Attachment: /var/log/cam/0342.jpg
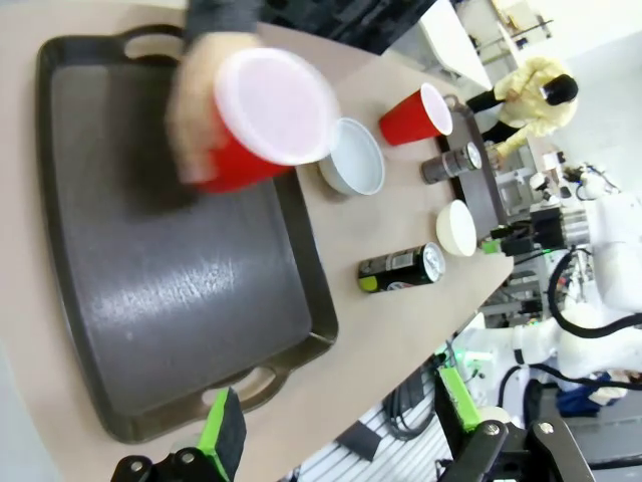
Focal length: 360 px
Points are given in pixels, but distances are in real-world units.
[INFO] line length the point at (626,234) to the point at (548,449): 60.6 cm
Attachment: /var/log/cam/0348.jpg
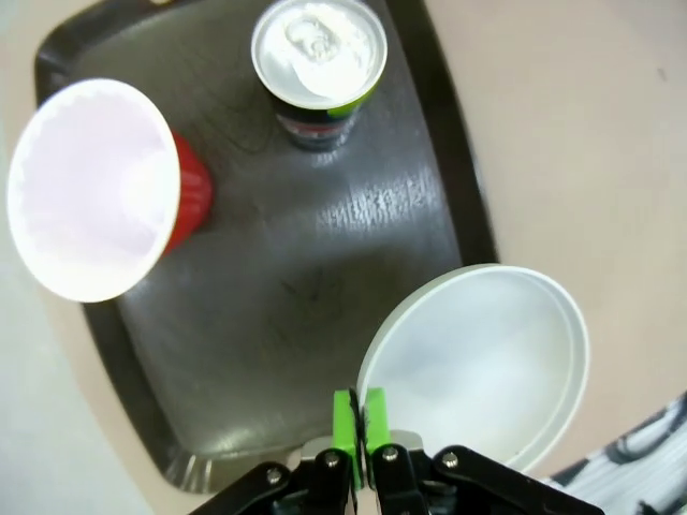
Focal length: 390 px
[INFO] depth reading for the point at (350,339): 28.2 cm
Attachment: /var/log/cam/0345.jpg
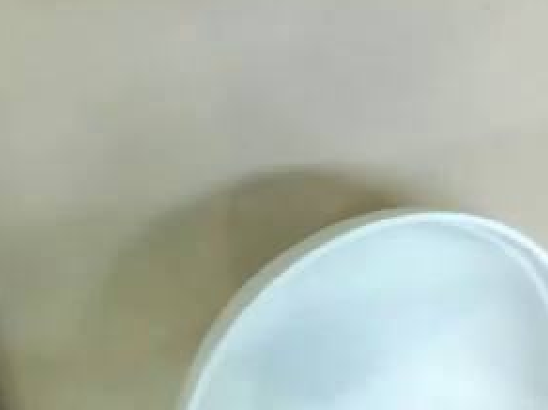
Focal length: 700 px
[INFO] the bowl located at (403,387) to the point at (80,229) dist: 9.9 cm
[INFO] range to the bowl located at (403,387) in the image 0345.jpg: 19.1 cm
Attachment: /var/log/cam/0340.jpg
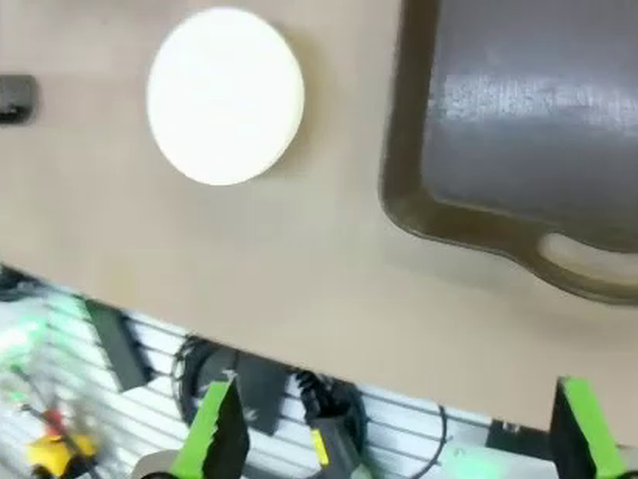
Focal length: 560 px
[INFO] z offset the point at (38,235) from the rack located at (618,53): 23.9 cm
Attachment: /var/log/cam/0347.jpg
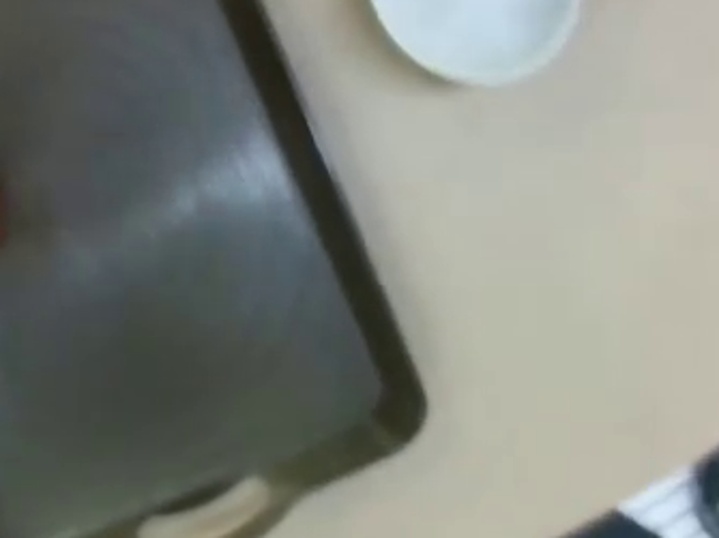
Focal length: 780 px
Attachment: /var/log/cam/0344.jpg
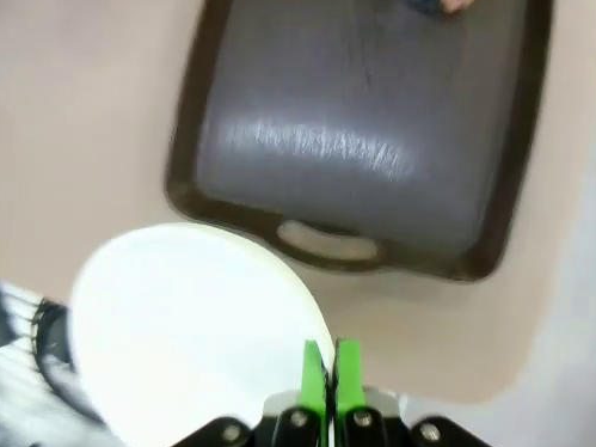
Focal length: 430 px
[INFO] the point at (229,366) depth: 17.7 cm
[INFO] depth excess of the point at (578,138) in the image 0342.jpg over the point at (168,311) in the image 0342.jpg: 227.3 cm
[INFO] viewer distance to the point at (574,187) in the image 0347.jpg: 46.0 cm
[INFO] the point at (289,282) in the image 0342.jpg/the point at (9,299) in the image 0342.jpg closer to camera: the point at (9,299) in the image 0342.jpg
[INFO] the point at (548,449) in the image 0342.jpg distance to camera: 8.1 cm
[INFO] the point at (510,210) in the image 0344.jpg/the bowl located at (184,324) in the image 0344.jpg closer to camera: the bowl located at (184,324) in the image 0344.jpg
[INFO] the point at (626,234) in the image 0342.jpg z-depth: 45.8 cm
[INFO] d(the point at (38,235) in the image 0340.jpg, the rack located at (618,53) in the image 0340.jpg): 53.1 cm
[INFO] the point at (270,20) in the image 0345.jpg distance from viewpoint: 18.4 cm
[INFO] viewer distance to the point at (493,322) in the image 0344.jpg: 36.0 cm
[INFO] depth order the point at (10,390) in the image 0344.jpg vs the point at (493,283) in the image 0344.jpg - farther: the point at (10,390) in the image 0344.jpg
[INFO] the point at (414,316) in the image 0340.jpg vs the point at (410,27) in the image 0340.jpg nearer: the point at (410,27) in the image 0340.jpg
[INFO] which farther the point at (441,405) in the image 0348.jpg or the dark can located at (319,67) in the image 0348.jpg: the point at (441,405) in the image 0348.jpg
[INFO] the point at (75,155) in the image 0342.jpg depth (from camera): 29.4 cm
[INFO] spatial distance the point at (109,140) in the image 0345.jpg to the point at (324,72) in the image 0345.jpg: 6.2 cm
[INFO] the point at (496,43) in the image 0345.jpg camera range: 20.8 cm
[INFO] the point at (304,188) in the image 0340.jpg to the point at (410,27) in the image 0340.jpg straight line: 13.4 cm
